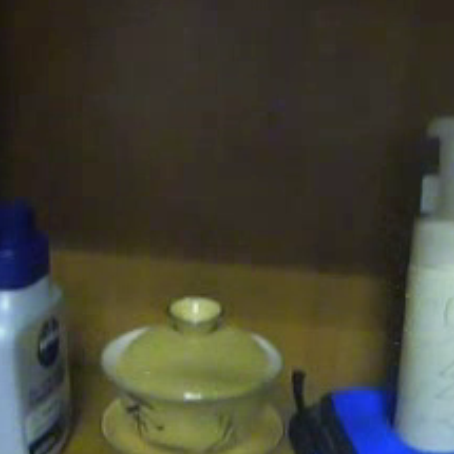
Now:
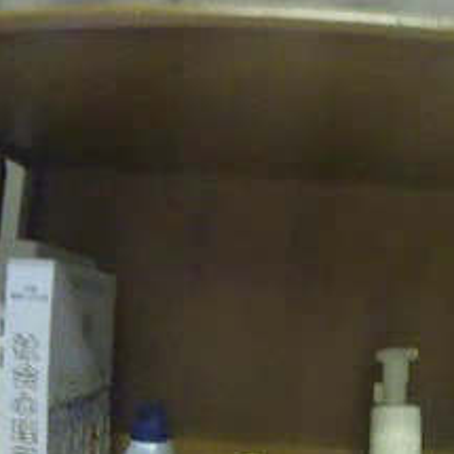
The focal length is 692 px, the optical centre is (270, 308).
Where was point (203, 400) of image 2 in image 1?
[131, 191]
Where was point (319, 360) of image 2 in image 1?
[331, 131]
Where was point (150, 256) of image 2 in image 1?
out of view
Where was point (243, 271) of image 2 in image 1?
out of view
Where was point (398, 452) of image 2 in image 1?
out of view
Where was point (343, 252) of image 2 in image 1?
out of view
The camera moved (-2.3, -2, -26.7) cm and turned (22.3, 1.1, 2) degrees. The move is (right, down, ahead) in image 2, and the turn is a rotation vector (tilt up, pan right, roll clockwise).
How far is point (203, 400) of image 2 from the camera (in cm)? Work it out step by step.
Match in image 1: (131, 191)
Lens distortion: too large to triangulate
Estimated depth ≈ 64.4 cm
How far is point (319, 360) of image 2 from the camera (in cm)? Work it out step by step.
Match in image 1: (331, 131)
Lens distortion: too large to triangulate
Estimated depth ≈ 64.9 cm
